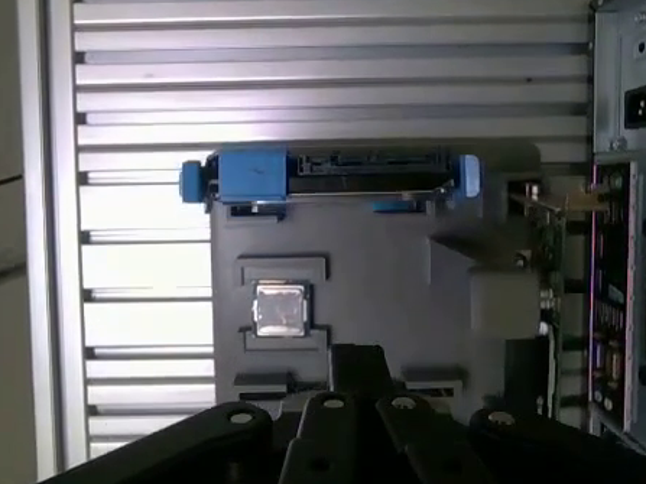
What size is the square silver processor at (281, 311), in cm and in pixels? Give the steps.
Real span ≈ 3.5 cm
Opposite edges: (281, 282), (281, 337)
Span in pixels = 337 - 282 = 55 px
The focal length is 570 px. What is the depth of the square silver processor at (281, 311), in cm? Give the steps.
Depth = focal length * real span / span in pixels = 570 * 3.5 / 55 = 36.3 cm
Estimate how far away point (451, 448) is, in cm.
9.3
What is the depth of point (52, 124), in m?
0.380
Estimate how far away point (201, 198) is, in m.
0.219
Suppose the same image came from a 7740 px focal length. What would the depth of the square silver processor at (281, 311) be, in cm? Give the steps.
Depth = focal length * real span / span in pixels = 7740 * 3.5 / 55 = 492.5 cm
